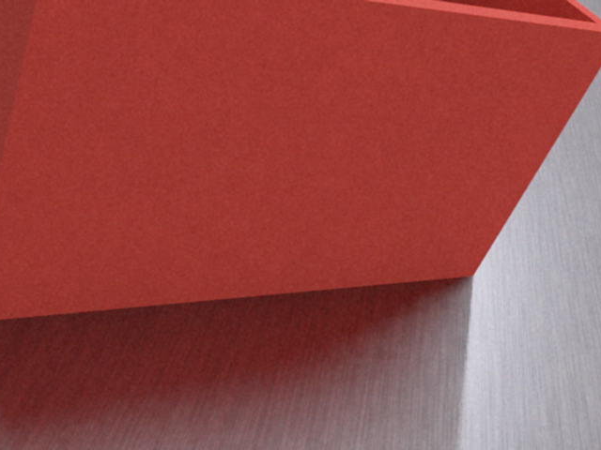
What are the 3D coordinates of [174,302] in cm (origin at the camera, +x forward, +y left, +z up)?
(59.0, 8.0, -4.9)

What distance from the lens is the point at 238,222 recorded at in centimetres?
56.9

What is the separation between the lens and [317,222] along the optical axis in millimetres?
606

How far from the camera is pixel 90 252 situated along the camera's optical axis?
52.5 cm

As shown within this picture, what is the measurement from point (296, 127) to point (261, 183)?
0.042m

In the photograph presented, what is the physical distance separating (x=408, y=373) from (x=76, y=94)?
296mm

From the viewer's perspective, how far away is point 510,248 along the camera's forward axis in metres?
0.804

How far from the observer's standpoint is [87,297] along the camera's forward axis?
54.9 centimetres

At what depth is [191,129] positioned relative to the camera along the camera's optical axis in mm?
501

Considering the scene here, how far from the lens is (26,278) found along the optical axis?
0.515 meters

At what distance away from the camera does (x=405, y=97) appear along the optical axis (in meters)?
0.567

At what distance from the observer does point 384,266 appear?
2.223 ft

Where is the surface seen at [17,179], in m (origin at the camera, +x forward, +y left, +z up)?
(0.467, 0.143, 0.023)

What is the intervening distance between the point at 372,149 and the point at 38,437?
0.263 m

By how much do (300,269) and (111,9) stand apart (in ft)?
0.838

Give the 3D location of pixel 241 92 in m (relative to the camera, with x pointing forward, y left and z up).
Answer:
(0.501, 0.032, 0.072)

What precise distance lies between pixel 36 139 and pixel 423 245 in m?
0.321
